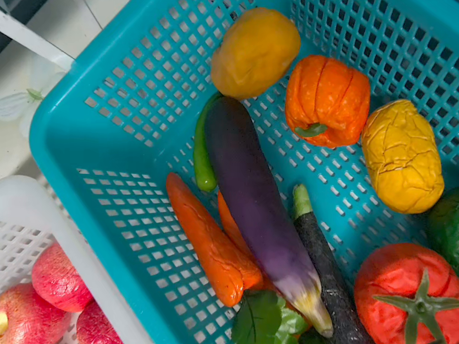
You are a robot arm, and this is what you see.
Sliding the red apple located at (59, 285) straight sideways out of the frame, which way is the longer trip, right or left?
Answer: right
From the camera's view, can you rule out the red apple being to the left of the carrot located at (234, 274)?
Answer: no
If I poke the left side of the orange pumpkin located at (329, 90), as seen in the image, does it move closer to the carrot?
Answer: no
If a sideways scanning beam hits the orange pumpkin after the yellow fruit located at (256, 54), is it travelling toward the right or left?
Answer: right
